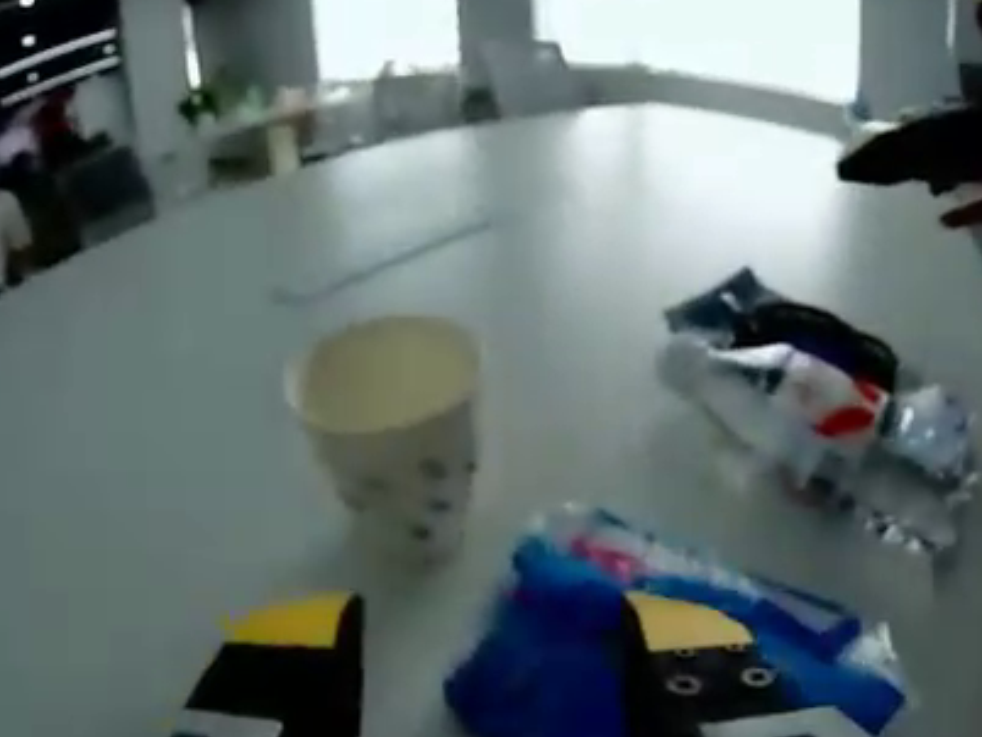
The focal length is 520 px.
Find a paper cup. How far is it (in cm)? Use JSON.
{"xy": [387, 433], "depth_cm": 15.3}
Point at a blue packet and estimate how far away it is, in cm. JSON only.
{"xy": [550, 665], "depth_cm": 14.1}
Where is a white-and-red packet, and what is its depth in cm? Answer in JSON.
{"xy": [795, 396], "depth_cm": 19.8}
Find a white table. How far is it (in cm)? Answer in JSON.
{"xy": [98, 420], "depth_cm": 29.2}
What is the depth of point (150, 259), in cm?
58.0
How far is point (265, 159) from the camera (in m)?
3.435
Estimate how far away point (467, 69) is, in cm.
261.0
